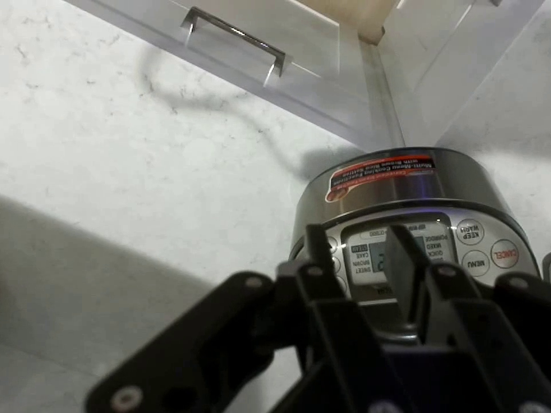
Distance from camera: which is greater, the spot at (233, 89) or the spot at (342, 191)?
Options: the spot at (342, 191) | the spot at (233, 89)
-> the spot at (233, 89)
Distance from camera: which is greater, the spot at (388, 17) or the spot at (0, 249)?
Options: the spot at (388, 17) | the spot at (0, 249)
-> the spot at (388, 17)
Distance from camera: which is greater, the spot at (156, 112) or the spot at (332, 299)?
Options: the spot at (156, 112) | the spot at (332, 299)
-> the spot at (156, 112)
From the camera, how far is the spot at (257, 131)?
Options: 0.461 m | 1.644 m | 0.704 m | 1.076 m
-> 0.461 m
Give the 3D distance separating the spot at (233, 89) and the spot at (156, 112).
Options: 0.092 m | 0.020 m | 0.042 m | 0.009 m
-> 0.092 m
